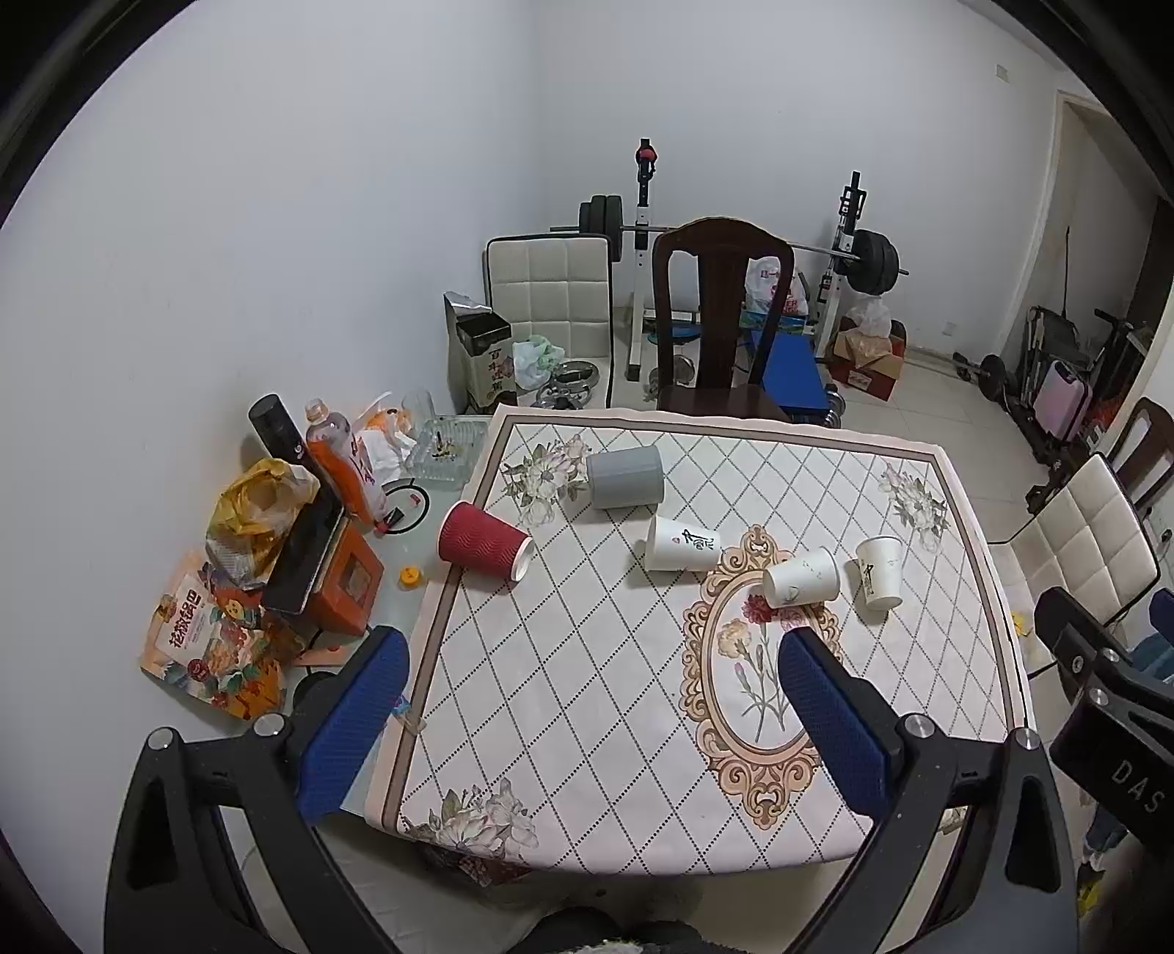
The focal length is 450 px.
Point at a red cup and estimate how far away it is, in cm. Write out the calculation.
Location: (478, 541)
Opposite edges: (472, 569), (498, 519)
Apparent size = √((498 - 472)² + (569 - 519)²) = 56 px
Real size ≈ 7.4 cm
Depth = focal length × real size / apparent size = 450 × 7.4 / 56 = 59.5 cm
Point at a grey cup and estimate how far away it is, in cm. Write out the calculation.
Location: (625, 478)
Opposite edges: (589, 483), (662, 473)
Apparent size = √((662 - 589)² + (483 - 473)²) = 74 px
Real size ≈ 10.3 cm
Depth = focal length × real size / apparent size = 450 × 10.3 / 74 = 62.6 cm
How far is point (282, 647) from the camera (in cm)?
48.9
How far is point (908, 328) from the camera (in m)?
2.203
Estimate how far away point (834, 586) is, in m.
0.508
